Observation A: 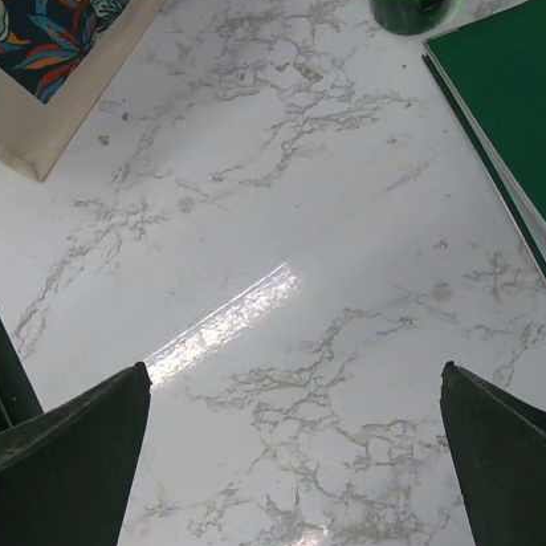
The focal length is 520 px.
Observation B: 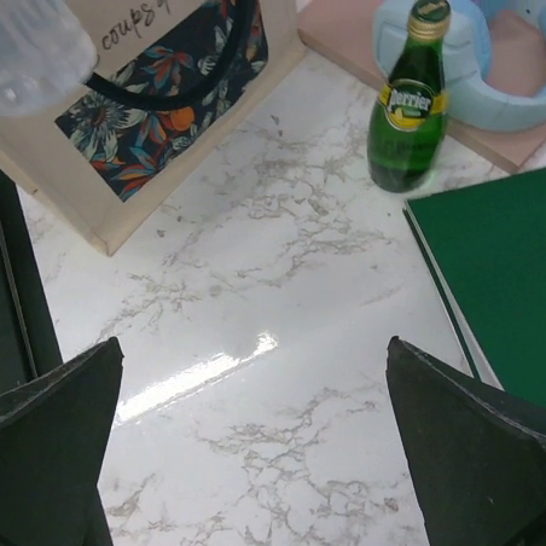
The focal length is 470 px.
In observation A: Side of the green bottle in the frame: right.
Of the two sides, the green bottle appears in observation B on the right.
